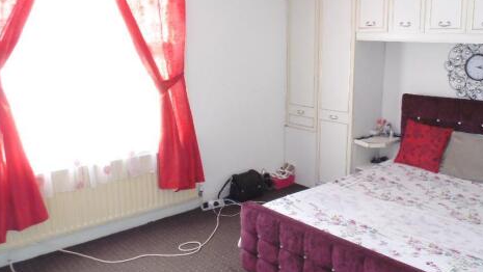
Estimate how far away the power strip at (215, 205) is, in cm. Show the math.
Edge pixels: (200, 206), (226, 202)
Actual size ≈ 24.4 cm
Size in pixels = √((226 - 200)² + (206 - 202)²) = 26 px
Focal length ≈ 440 px
Depth = focal length · actual size / size in pixels = 440 · 24.4 / 26 = 412.9 cm
